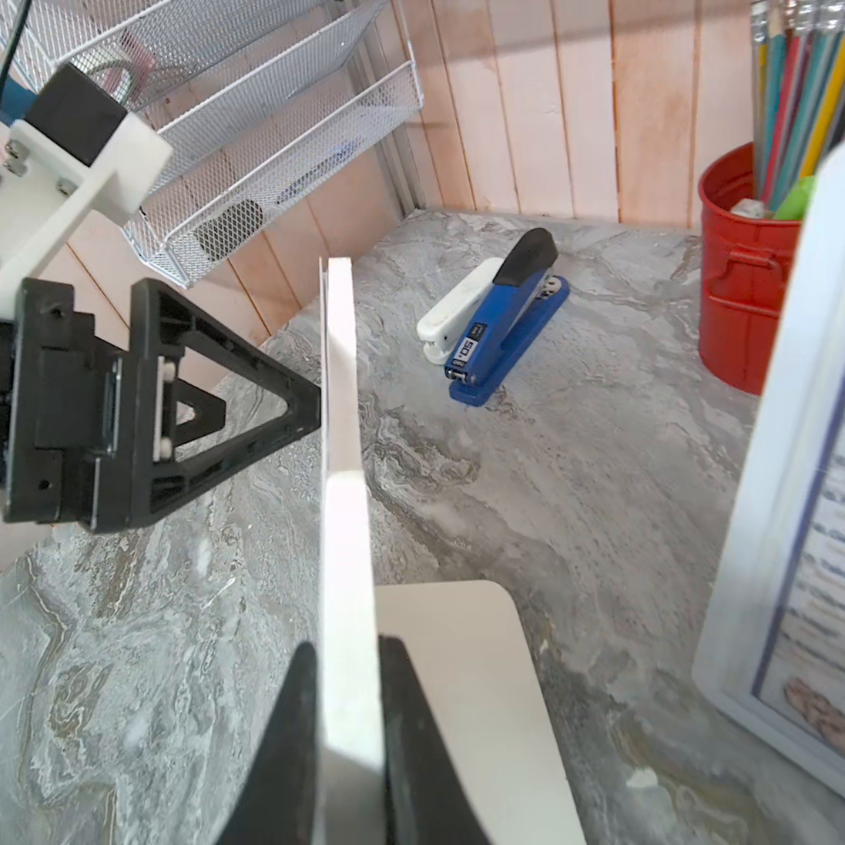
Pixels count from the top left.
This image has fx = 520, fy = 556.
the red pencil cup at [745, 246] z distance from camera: 275 millimetres.
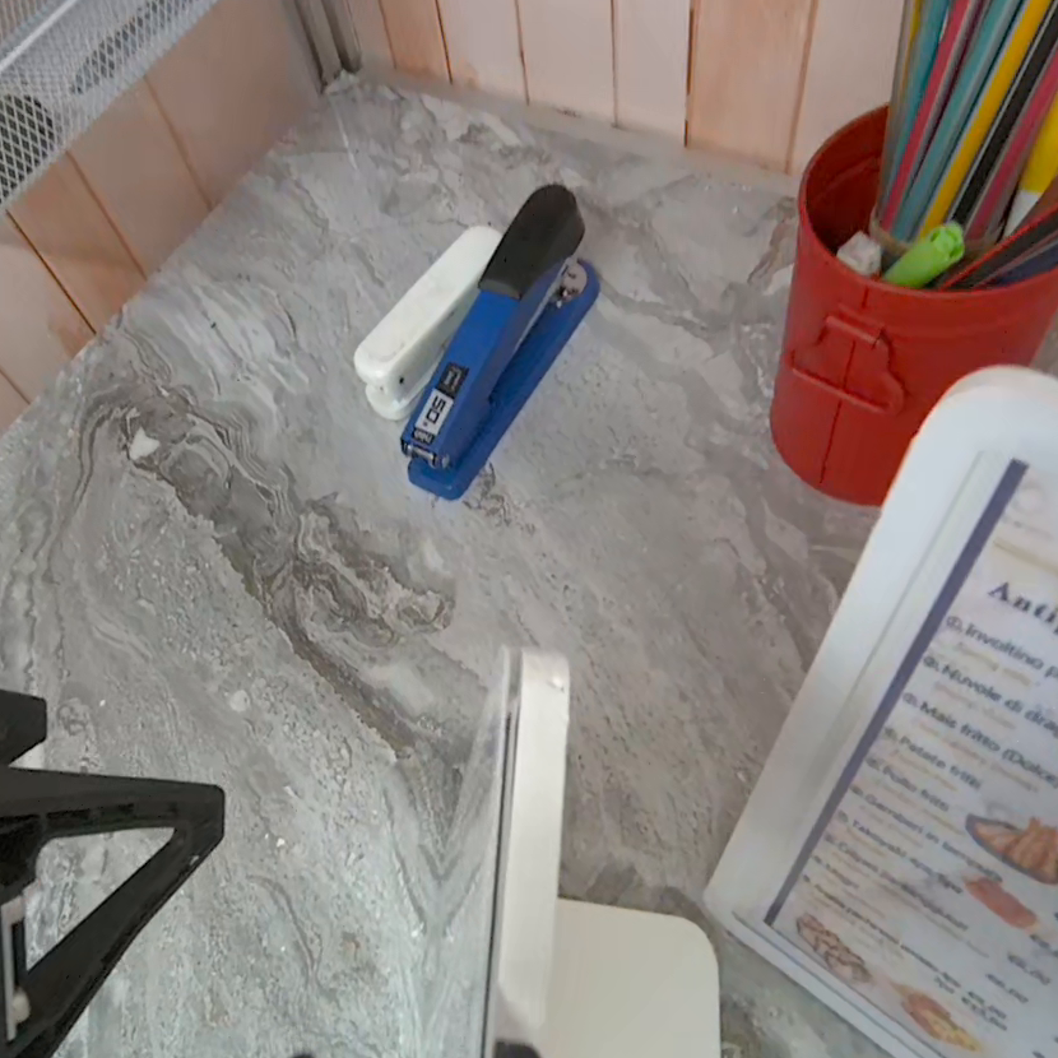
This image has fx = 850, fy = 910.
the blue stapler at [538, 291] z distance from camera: 433 millimetres.
